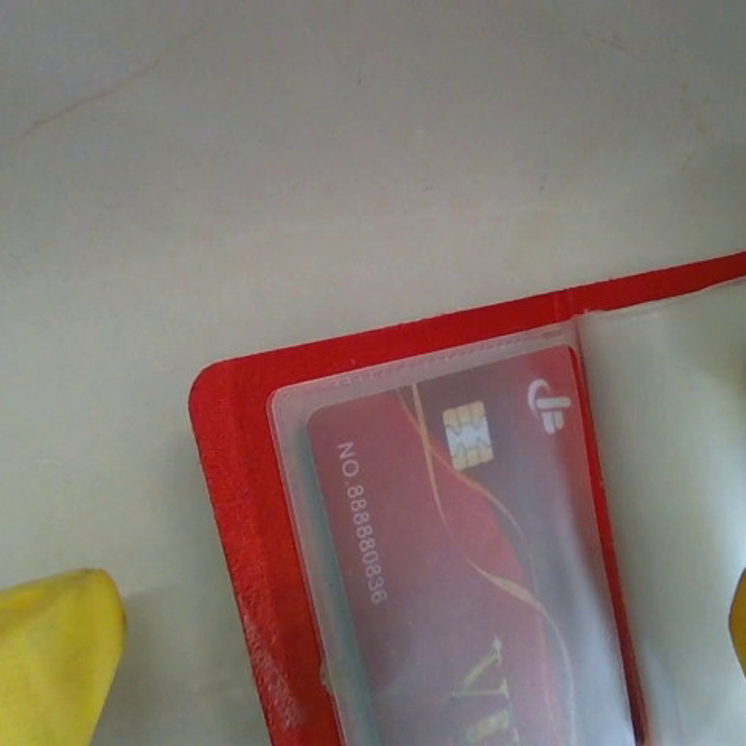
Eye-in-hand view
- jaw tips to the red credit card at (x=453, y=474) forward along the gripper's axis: 0.018 m
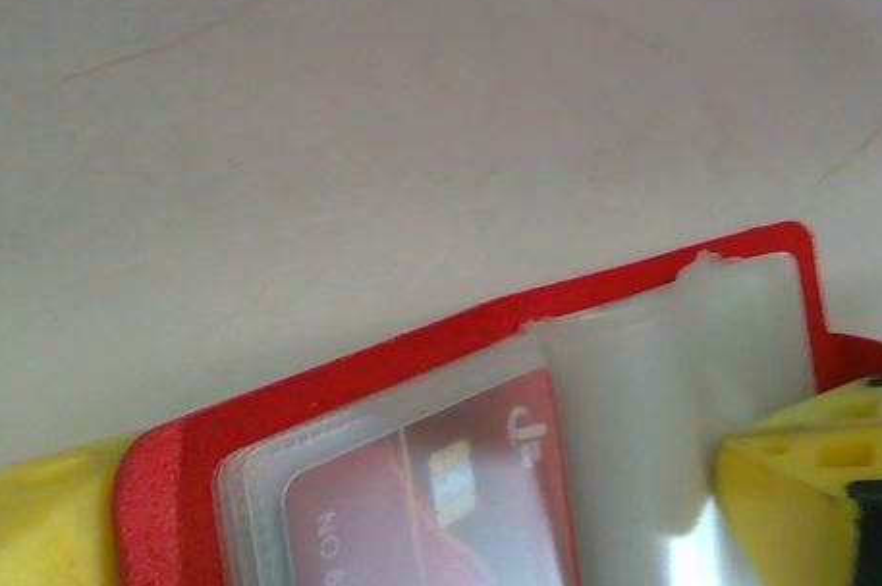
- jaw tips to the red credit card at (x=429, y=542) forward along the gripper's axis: 0.010 m
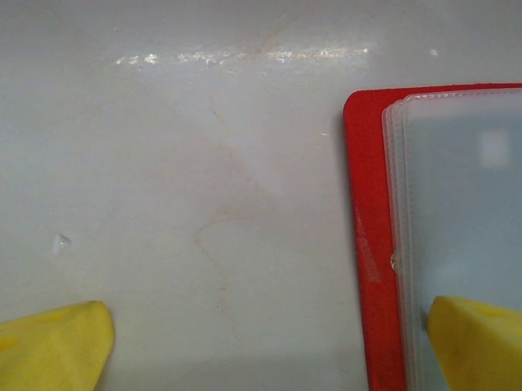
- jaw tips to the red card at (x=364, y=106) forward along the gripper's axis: 0.034 m
